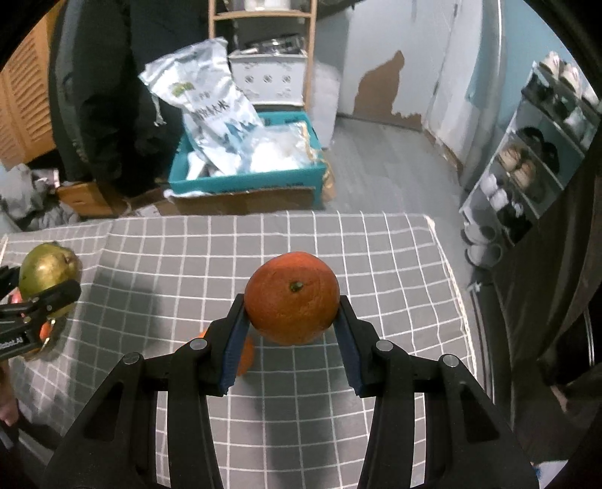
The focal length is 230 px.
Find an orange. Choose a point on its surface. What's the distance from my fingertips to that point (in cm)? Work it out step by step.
Where the fingertips would meet: pixel (293, 307), depth ≈ 12.9 cm
Orange: pixel (291, 296), depth ≈ 9.1 cm
Ahead = object depth - fingertip depth = 9.1 - 12.9 = -3.8 cm
Right of the fingertips ≈ -0.1 cm
Down from the fingertips ≈ -1.6 cm
Total distance = √(ahead² + right² + down²) = √((-3.8)² + (-0.1)² + (-1.6)²) = 4.1 cm
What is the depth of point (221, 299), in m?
0.299
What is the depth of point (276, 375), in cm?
24.7
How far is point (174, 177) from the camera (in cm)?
45.9
